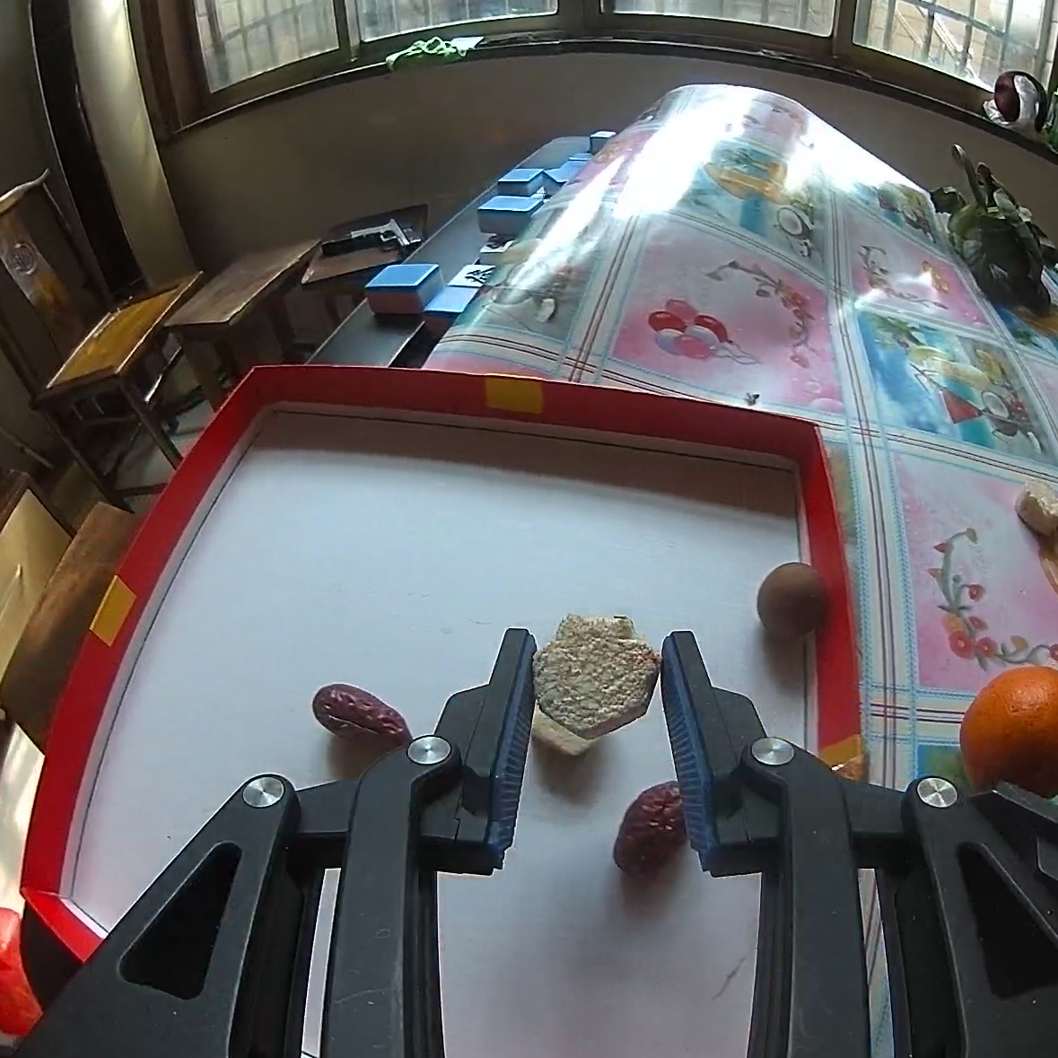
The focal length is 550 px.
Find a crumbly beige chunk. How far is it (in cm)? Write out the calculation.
Location: (595, 675)
Opposite edges: (558, 723), (633, 629)
Size in pixels = sqrt((633 - 558)^2 + (723 - 629)^2) = 120 px
Actual size: about 2.5 cm
Depth = focal length * actual size / size in pixels = 550 * 2.5 / 120 = 11.5 cm
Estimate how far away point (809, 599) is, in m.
0.169
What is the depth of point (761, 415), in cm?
21.0
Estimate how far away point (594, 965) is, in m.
0.118
